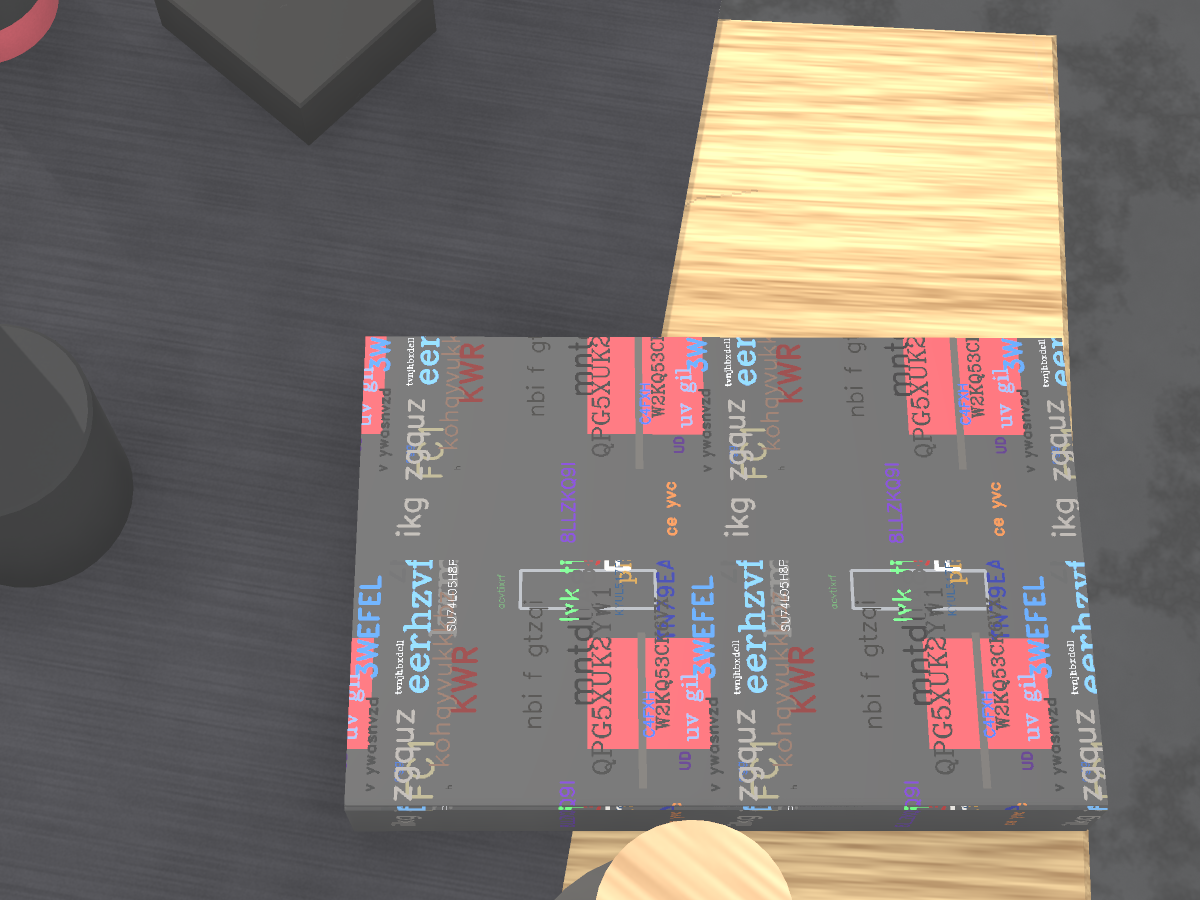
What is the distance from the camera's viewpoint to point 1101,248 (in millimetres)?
1442

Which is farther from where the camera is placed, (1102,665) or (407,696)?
(1102,665)

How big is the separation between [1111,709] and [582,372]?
834 mm

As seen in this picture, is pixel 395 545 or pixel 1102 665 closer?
pixel 395 545

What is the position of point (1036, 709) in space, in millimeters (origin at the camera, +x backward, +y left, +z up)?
(-535, -112, -67)

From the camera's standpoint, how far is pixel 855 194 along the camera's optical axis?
0.62 m

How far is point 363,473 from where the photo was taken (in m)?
0.56

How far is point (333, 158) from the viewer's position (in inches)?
24.61

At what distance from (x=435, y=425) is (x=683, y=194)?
4.50 inches

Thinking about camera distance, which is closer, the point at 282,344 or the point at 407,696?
the point at 407,696

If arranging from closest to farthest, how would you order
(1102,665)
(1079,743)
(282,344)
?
(1079,743)
(282,344)
(1102,665)

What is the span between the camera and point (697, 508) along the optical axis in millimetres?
555

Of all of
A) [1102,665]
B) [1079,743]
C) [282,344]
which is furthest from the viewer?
[1102,665]

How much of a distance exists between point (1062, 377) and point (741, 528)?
0.329 ft

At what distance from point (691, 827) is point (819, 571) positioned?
240mm

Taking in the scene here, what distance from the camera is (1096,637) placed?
4.371 feet

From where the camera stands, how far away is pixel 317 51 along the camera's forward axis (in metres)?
0.61

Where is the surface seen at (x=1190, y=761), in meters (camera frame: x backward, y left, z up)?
(-1.301, -0.370, -0.195)

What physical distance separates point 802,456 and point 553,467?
6.7 cm

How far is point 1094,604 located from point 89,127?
0.88m

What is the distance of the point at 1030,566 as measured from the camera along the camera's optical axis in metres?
0.55

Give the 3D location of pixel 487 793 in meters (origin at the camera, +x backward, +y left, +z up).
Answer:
(-0.525, 0.028, -0.087)

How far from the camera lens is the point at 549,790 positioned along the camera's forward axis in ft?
1.72
